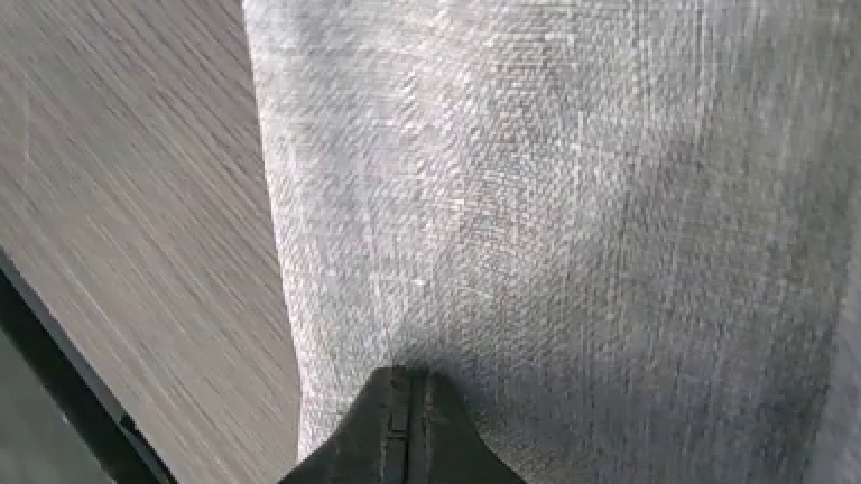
**Question:** the cloth near (x=702, y=79) less than 20 cm from the end effector fingertips
(Y/N)
**Answer:** Y.

